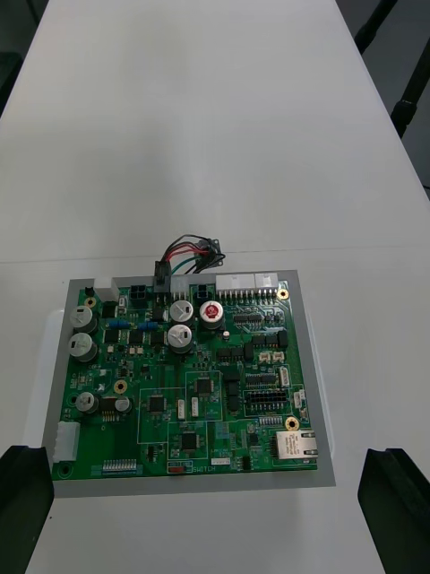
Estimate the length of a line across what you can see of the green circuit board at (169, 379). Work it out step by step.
True size ≈ 17.1 cm
Edge pixels: (65, 384), (301, 374)
Size in pixels = sqrt((301 - 65)^2 + (384 - 374)^2) = 236 px
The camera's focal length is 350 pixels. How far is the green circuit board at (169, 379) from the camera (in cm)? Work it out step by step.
Distance from the camera = focal length * true size / size in pixels = 350 * 17.1 / 236 = 25.4 cm
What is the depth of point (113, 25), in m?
0.83
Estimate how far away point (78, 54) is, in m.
0.77
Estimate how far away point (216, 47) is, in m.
0.77
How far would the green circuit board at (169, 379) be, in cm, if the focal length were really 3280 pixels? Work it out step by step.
Distance from the camera = focal length * true size / size in pixels = 3280 * 17.1 / 236 = 237.7 cm
